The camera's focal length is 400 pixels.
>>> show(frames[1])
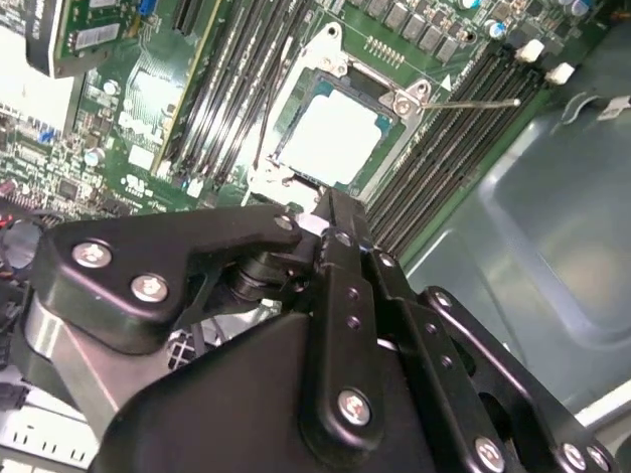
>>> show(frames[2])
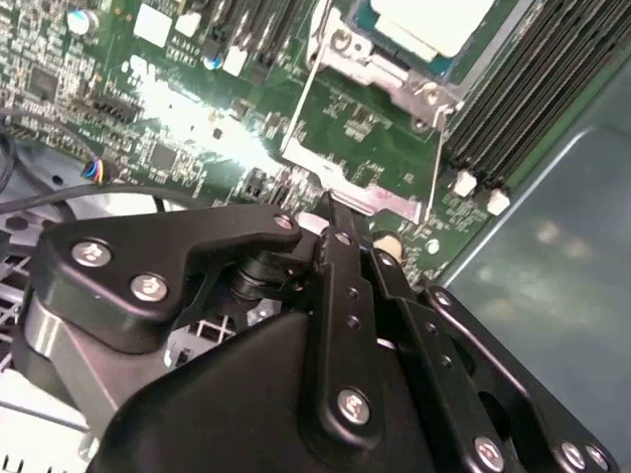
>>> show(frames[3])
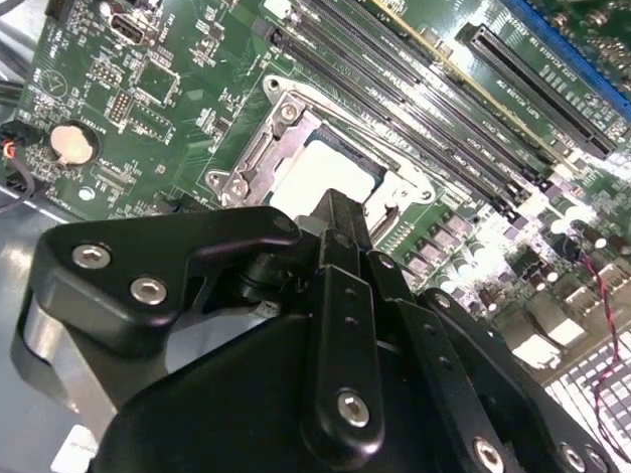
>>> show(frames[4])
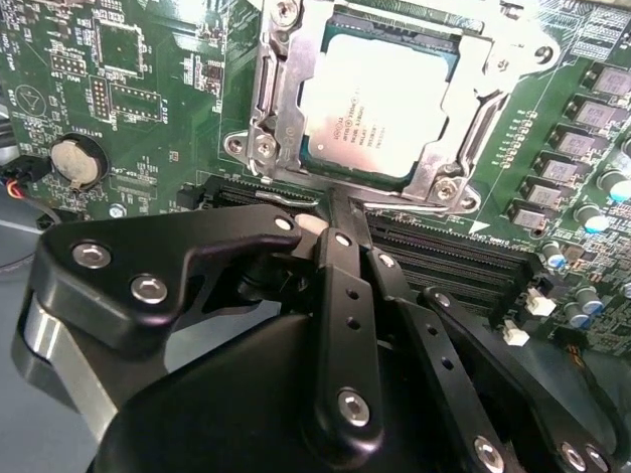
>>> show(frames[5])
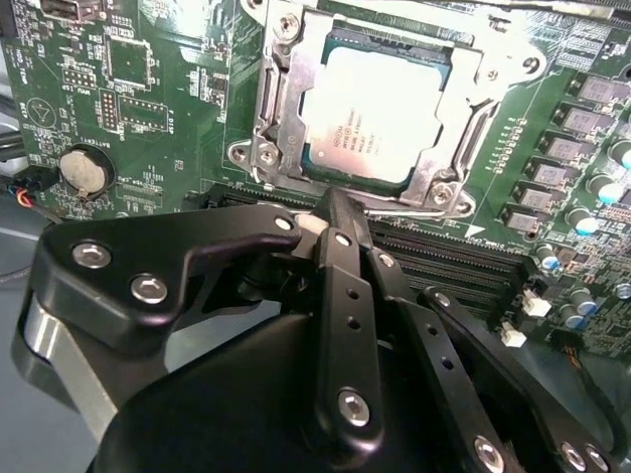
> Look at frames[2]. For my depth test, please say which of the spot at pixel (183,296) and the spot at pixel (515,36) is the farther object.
The spot at pixel (515,36) is further.
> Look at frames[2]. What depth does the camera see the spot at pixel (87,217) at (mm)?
Its depth is about 226 millimetres.
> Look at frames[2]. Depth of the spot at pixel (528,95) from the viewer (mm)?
The depth is 181 millimetres.
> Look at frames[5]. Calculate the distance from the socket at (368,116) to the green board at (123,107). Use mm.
Straight line: 99 millimetres.
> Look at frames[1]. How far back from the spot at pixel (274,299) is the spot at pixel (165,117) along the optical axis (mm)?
by 114 millimetres
